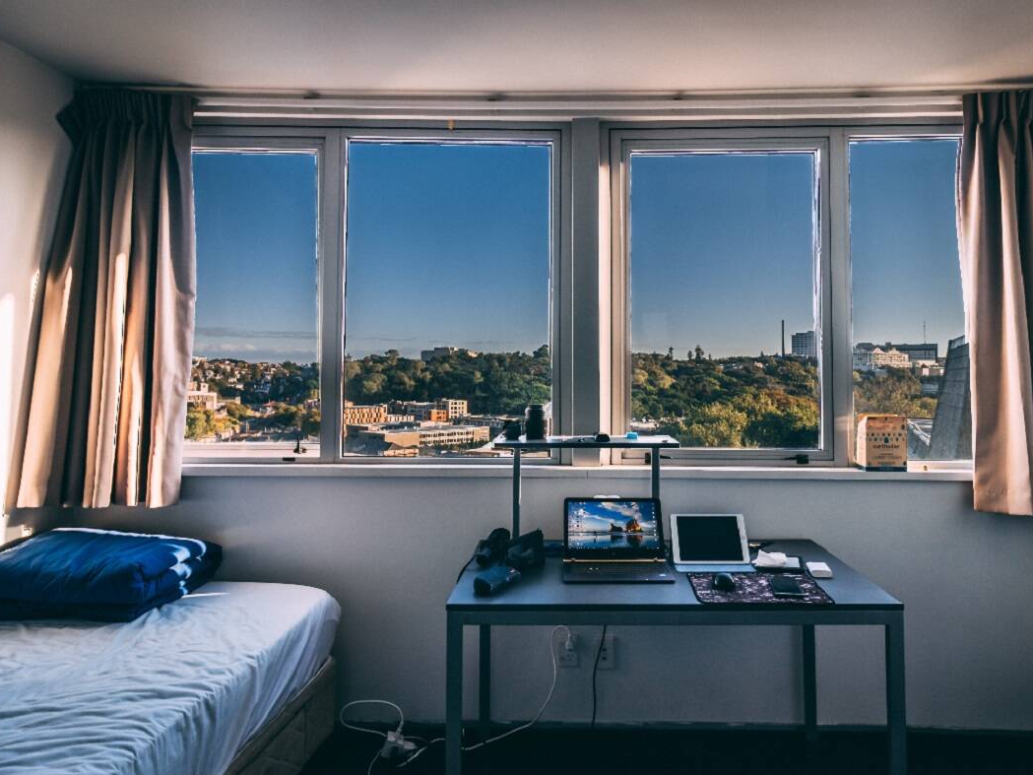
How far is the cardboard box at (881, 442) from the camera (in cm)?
236.5
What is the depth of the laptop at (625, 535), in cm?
210.2
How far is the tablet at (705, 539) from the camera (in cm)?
209.0
